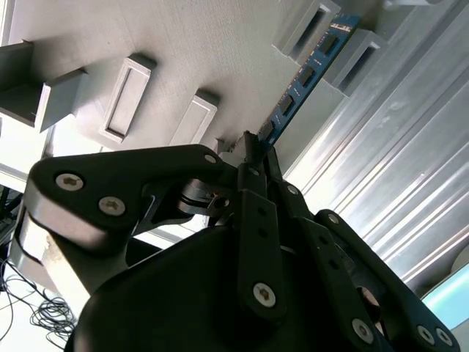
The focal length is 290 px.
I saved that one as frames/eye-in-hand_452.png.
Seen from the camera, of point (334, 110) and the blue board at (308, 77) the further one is point (334, 110).
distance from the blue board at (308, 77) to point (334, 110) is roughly 71mm
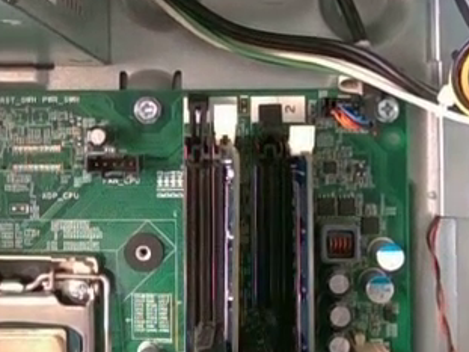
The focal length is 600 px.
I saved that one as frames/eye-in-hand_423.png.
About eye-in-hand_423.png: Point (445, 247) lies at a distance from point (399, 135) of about 41mm.
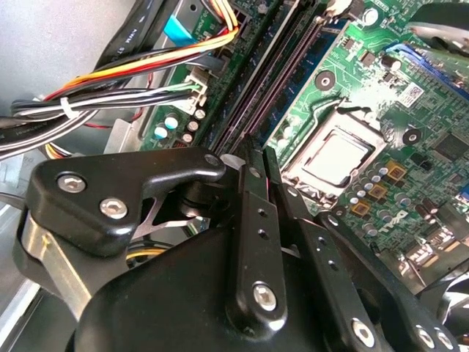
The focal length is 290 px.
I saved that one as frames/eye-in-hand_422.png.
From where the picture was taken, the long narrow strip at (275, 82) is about 166mm away.
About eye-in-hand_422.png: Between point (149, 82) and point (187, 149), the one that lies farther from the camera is point (149, 82).
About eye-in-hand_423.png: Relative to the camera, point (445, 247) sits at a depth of 197mm.
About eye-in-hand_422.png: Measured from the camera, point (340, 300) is 73mm away.
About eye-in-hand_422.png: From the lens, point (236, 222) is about 92mm away.
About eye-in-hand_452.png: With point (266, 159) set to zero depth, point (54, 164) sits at -70mm.
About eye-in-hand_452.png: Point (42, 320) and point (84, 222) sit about 1910mm from each other.
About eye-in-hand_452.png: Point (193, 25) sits 176mm from the camera.
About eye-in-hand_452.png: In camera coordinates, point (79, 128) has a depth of 212mm.
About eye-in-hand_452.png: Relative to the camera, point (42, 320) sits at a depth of 1521mm.
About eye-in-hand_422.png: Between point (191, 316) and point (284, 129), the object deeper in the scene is point (284, 129).
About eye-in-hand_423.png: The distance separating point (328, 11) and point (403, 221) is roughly 69mm.
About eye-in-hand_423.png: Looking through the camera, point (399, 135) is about 184mm away.
